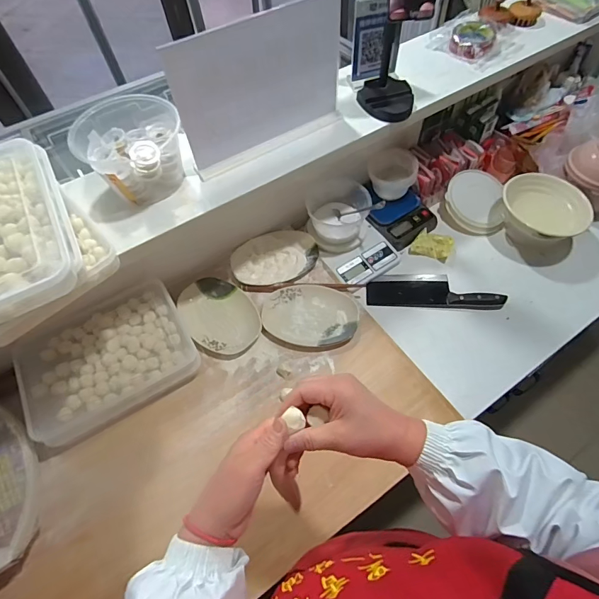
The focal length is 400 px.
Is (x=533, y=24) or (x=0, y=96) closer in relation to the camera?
(x=533, y=24)

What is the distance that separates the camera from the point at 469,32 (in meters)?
0.824

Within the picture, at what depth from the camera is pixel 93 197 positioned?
0.685 meters

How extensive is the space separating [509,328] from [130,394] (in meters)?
0.770

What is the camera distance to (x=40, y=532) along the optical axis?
2.209 ft

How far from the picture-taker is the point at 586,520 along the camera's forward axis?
0.339 metres

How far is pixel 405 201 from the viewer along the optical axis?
3.236 feet

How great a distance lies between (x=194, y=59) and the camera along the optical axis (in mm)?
564

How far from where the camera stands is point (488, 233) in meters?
0.954

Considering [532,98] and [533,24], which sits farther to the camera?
[532,98]

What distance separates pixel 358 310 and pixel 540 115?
0.750m

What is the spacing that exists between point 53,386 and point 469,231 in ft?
3.133

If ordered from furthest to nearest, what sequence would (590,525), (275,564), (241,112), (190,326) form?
(190,326) > (241,112) > (275,564) > (590,525)

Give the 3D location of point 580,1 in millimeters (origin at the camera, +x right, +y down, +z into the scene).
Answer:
(649, -689, 879)

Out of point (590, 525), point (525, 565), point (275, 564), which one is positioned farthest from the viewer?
point (275, 564)

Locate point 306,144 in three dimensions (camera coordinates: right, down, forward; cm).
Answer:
(1.4, -28.9, 73.4)

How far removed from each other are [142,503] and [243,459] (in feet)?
1.374

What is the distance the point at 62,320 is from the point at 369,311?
2.032ft

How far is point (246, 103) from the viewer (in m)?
0.662

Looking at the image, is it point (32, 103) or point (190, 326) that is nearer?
point (190, 326)

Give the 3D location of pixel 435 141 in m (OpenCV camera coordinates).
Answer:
(0.358, -0.414, 1.022)

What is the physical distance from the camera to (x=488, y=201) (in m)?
1.068

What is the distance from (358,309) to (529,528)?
1.691ft
